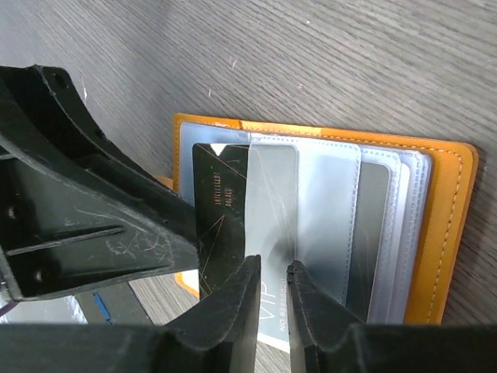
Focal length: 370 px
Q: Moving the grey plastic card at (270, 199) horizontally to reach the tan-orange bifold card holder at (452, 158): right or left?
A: right
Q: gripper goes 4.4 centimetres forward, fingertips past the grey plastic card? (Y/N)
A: Y
